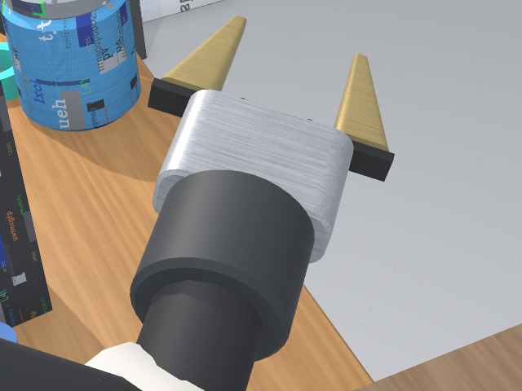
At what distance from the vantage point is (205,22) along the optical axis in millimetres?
2508

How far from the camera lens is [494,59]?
2.35 m

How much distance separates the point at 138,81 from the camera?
2.761 ft

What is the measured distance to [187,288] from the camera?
0.50 m

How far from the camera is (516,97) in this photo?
225.5cm

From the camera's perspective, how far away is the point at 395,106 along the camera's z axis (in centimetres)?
225.2

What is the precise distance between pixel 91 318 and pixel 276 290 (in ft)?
0.71

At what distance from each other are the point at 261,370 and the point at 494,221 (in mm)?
1393

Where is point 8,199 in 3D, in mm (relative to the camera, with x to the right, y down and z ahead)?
(-132, 2, 636)

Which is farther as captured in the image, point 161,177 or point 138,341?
point 161,177

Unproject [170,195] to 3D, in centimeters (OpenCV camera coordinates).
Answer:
(-4.1, 0.0, 54.3)

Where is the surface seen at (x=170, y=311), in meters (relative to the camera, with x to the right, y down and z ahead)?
(-0.037, 0.047, 0.496)

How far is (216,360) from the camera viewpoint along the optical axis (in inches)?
18.92

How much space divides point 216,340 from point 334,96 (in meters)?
1.82

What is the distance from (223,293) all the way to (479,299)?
55.39 inches

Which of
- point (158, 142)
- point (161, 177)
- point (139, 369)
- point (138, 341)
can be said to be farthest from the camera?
point (158, 142)

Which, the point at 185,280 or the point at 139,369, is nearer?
the point at 139,369

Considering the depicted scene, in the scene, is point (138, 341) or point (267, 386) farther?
point (267, 386)

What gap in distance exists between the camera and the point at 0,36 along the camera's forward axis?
92.9 centimetres

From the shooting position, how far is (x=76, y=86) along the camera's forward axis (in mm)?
799

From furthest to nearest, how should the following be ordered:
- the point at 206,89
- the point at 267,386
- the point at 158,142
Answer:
1. the point at 158,142
2. the point at 267,386
3. the point at 206,89

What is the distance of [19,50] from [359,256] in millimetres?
1210

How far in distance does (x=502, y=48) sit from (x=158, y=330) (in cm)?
198.9
